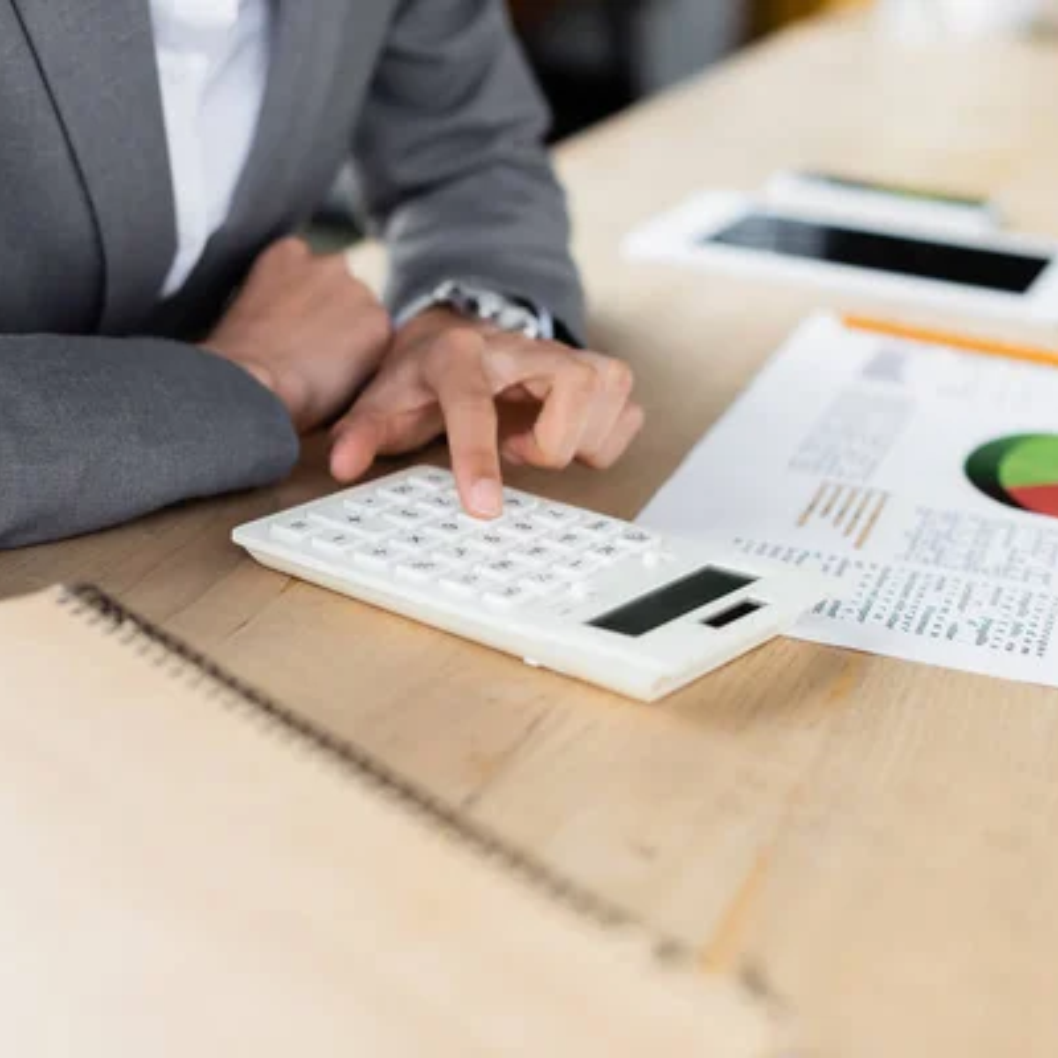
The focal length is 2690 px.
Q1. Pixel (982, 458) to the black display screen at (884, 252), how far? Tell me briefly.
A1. Approximately 10.2 in.

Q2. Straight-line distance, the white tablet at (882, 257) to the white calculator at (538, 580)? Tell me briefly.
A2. approx 16.5 in

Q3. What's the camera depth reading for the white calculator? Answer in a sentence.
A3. The depth is 29.9 in.

